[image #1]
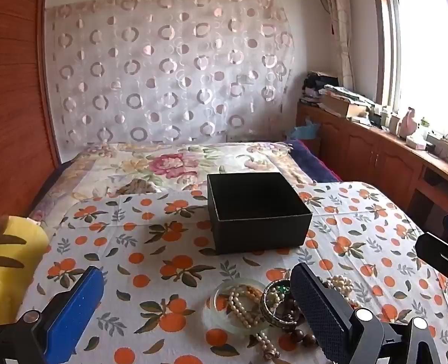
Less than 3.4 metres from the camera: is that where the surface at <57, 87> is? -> yep
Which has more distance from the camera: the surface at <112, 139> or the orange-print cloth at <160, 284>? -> the surface at <112, 139>
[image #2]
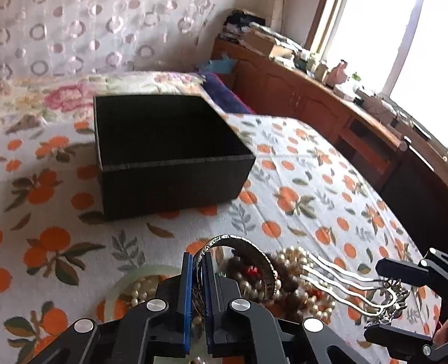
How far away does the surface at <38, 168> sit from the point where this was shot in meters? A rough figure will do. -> 0.2 metres
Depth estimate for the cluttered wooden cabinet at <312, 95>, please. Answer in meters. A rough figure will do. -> 1.3 metres
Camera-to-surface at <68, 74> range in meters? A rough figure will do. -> 1.5 metres
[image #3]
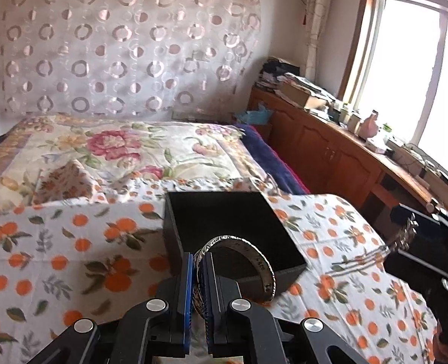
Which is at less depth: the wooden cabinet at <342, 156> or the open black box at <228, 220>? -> the open black box
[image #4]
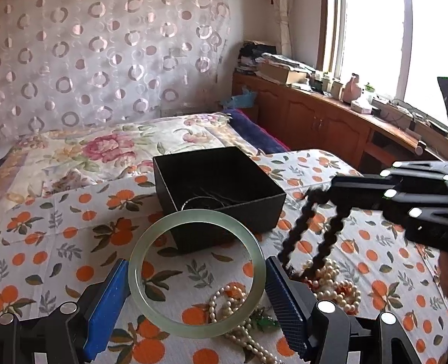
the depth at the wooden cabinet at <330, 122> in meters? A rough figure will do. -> 1.4 metres
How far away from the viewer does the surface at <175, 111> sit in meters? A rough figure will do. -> 2.1 metres
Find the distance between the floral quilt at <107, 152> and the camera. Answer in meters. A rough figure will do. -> 1.0 metres
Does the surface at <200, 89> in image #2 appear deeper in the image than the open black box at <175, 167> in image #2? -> yep
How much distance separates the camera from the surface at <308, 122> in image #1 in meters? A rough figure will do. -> 2.1 metres
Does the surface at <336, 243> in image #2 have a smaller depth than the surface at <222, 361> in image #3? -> nope
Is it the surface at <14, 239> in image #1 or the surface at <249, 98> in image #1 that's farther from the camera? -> the surface at <249, 98> in image #1
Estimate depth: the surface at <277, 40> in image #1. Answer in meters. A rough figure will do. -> 1.9 metres
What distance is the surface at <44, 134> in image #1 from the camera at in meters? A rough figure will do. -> 1.0 metres
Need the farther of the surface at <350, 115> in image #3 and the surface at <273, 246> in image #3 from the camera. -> the surface at <350, 115> in image #3
